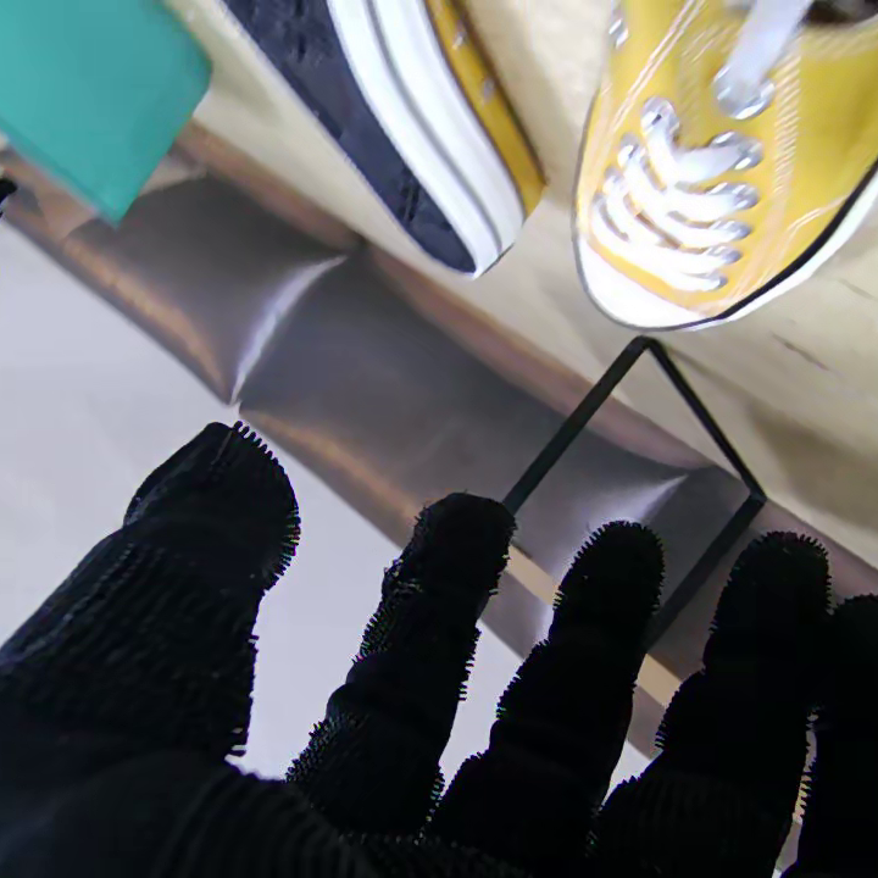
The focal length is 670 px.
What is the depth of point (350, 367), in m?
0.65
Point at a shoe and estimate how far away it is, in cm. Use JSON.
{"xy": [762, 95], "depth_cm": 13.3}
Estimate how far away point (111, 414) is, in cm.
68.7
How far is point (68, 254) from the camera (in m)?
0.73
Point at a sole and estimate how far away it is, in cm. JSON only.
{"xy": [394, 53], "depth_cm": 23.6}
